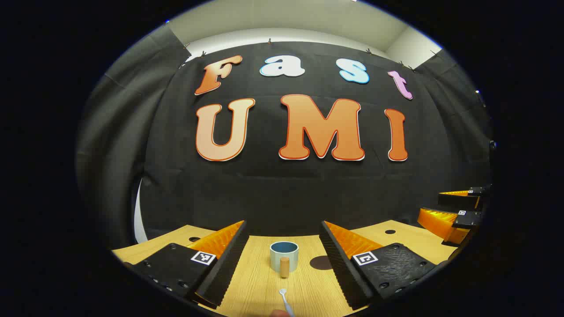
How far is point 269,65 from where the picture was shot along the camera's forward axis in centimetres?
58.4

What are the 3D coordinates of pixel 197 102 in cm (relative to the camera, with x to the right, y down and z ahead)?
(-44.3, -35.7, 57.4)

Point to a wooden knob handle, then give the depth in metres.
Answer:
(284, 267), 0.250 metres

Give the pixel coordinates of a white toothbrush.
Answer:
(289, 308)

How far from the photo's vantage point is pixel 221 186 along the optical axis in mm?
567

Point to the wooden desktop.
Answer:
(259, 285)

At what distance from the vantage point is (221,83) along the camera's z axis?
0.578 m

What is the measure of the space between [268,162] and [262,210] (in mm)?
237

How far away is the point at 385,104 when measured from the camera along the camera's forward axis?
1.789ft

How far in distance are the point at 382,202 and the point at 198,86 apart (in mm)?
1210

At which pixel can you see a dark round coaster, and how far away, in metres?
[320, 262], 0.341 metres

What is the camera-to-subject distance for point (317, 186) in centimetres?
56.8

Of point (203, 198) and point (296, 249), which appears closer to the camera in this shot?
point (296, 249)

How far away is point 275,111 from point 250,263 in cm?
67.3

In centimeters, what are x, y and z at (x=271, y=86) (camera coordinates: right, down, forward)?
(-5.4, -40.8, 57.9)

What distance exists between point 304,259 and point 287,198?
29.3 cm

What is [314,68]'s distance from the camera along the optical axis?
0.583 m

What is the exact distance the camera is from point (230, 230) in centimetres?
10.8

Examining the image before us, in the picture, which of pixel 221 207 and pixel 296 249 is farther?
pixel 221 207

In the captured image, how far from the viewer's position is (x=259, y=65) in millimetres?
586
